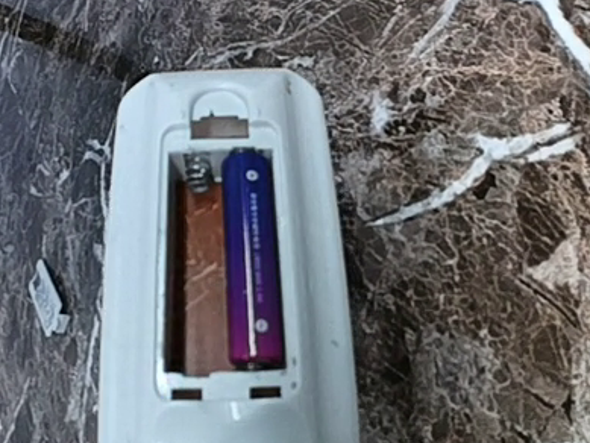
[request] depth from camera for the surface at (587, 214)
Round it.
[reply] Looks like 13 cm.
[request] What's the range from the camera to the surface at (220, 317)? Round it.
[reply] Estimated at 10 cm.
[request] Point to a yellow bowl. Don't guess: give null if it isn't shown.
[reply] null
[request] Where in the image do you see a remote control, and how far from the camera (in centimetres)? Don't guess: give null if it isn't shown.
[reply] (231, 333), 9 cm
